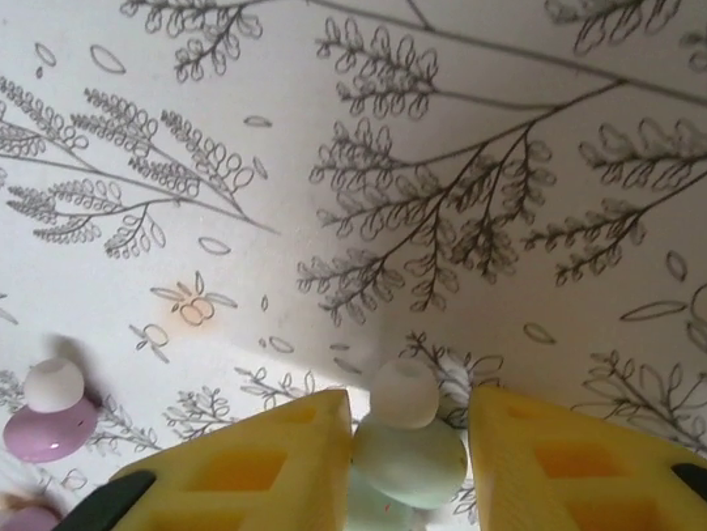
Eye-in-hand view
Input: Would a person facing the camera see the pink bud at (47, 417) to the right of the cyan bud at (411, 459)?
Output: yes
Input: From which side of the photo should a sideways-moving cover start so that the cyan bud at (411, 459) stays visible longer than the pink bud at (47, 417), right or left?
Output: left
